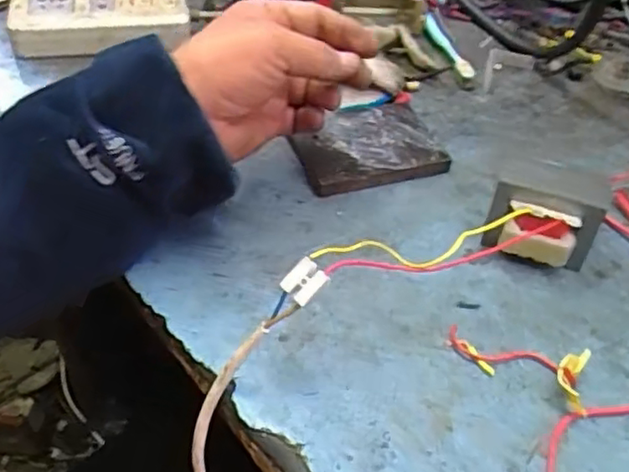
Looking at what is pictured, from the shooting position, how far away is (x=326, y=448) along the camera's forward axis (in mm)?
329

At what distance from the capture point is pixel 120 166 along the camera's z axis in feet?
1.175

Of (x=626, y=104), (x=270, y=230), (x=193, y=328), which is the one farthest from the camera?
(x=626, y=104)

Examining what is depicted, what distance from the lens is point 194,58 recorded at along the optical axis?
37.3cm

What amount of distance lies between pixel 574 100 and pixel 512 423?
0.348 m

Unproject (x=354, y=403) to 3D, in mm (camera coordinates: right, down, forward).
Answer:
(21, 88, 351)

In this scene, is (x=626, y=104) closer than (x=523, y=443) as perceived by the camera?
No

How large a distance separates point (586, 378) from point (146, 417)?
38.97 inches

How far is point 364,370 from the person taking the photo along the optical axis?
0.368 metres

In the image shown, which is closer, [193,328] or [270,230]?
[193,328]

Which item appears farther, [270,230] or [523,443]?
[270,230]

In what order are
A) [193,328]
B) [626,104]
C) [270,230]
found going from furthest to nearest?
[626,104], [270,230], [193,328]

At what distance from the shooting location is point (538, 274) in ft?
1.408

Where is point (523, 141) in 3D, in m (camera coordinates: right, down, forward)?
(0.167, -0.076, 0.530)

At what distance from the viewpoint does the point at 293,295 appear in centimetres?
33.6

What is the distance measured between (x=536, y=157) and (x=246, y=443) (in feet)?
1.028

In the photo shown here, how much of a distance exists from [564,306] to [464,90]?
24.2 centimetres

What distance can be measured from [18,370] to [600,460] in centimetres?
104.3

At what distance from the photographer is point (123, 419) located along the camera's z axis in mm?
1218

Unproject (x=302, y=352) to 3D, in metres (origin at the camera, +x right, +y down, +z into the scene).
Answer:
(-0.006, 0.065, 0.375)

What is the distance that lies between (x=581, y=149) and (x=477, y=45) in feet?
0.568

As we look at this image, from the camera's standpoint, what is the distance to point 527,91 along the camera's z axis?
597 mm

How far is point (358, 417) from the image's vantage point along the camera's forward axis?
345 millimetres
